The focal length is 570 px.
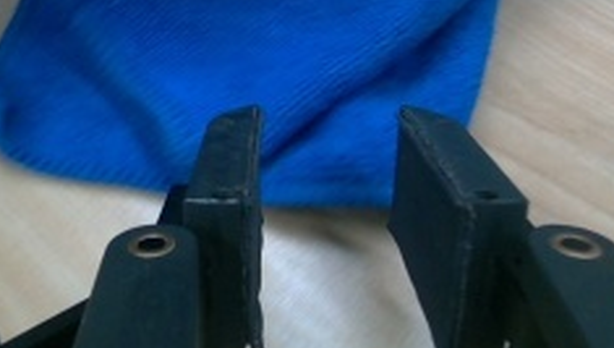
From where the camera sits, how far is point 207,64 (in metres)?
0.141

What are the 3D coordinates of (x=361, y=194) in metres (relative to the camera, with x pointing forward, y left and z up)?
(0.131, -0.012, -0.004)

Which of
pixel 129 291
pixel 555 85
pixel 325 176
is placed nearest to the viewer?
pixel 129 291

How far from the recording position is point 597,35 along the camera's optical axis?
0.168m

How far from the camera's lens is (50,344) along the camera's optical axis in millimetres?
66

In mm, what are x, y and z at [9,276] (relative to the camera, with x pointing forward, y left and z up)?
(125, 66, -22)

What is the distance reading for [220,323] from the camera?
0.077 meters

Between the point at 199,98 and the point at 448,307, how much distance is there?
0.270ft

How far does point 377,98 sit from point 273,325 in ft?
0.185

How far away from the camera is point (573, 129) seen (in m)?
0.151

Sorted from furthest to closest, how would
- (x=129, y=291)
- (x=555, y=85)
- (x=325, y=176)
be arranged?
1. (x=555, y=85)
2. (x=325, y=176)
3. (x=129, y=291)

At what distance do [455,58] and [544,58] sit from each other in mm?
37

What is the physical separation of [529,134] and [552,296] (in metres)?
0.094

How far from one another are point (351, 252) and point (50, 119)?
3.20 inches

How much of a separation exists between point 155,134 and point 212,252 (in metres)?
0.070

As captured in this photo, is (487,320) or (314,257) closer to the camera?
(487,320)

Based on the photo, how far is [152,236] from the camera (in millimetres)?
69

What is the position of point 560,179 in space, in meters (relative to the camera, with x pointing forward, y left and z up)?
(0.144, -0.063, -0.001)

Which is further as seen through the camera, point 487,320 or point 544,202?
point 544,202

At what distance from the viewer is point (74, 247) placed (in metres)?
0.129

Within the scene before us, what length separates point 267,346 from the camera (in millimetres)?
122

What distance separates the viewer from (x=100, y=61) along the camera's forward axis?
0.138 metres

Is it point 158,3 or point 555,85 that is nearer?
point 158,3
